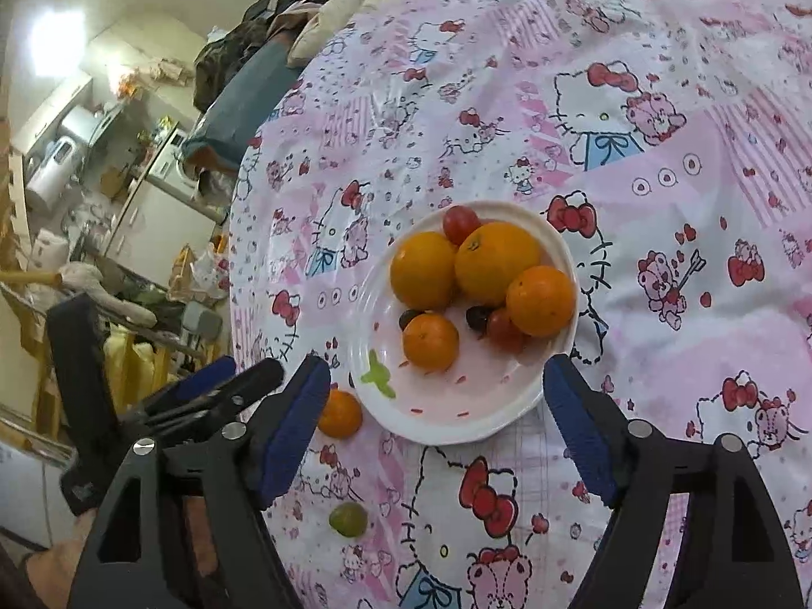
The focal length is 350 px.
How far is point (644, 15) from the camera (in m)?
0.252
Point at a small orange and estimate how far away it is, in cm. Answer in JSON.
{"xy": [542, 292], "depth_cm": 19.3}
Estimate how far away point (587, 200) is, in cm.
23.8
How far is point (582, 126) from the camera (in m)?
0.269
